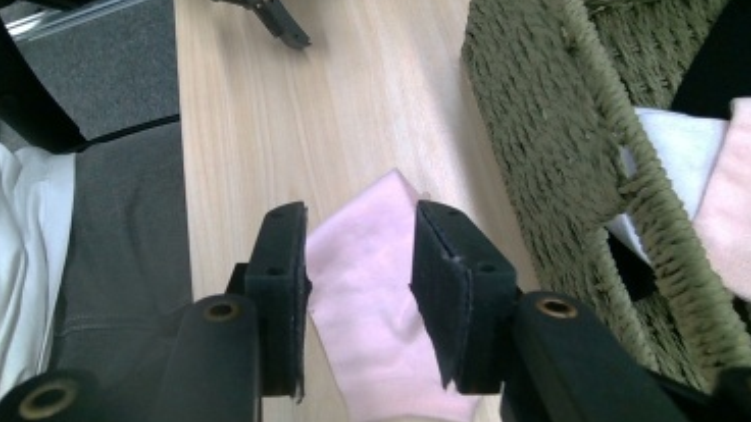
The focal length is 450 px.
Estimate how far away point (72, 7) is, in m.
1.320
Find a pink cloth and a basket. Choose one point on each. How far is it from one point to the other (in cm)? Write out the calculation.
Pink cloth: at (362, 308), depth ≈ 24.7 cm
Basket: at (588, 33), depth ≈ 14.7 cm
Offset across the image ≈ 13.2 cm
Depth offset = 24.7 - 14.7 = 10.0 cm
Total distance = √(offset across the image² + depth offset²) = √(13.2² + 10.0²) = 16.6 cm
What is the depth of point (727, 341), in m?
0.114
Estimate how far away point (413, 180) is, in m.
0.268
